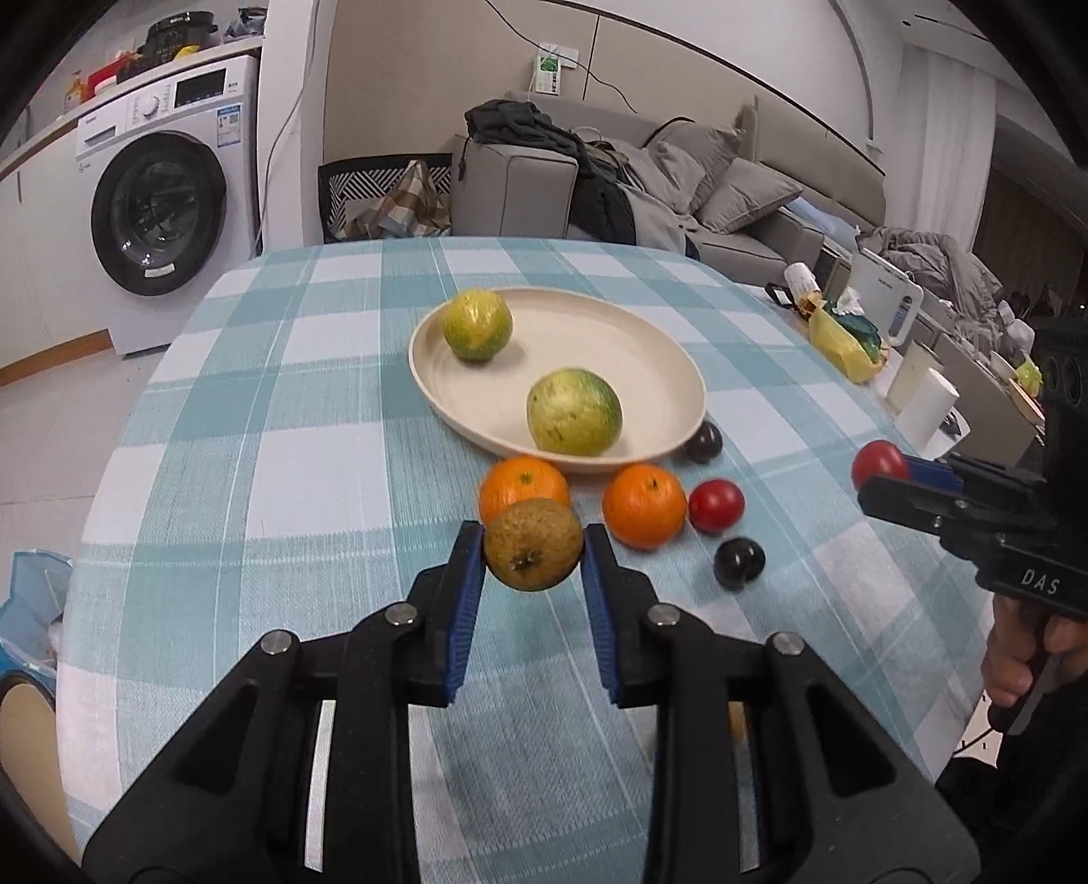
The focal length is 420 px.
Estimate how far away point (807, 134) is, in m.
1.562
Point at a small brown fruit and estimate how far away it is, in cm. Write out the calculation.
Pixel: (534, 541)
Opposite edges: (489, 567), (578, 522)
Apparent size = sqrt((578 - 489)^2 + (567 - 522)^2) = 100 px
True size ≈ 2.8 cm
Depth = focal length * true size / apparent size = 420 * 2.8 / 100 = 11.8 cm
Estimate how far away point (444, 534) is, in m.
0.187
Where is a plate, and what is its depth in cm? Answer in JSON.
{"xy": [561, 330], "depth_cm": 33.5}
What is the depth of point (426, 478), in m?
0.211
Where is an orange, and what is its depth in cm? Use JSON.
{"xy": [644, 504], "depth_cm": 18.0}
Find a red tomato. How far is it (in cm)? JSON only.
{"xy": [715, 504], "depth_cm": 19.4}
